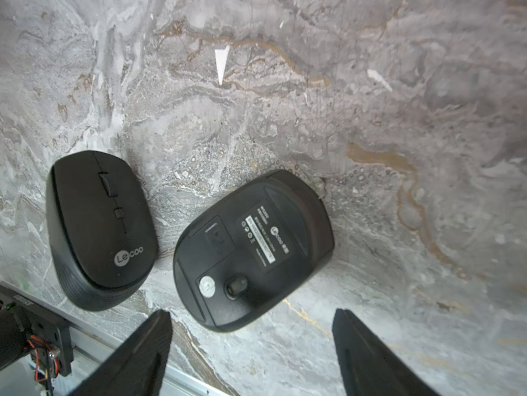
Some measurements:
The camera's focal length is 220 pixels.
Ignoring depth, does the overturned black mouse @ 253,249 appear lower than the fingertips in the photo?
No.
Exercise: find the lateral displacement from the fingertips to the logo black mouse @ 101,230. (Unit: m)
It comes to 0.094 m left.
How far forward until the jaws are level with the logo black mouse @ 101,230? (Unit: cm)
About 4.9 cm along the axis.
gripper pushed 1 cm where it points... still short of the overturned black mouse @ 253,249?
Yes.
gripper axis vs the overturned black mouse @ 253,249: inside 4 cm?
Yes.
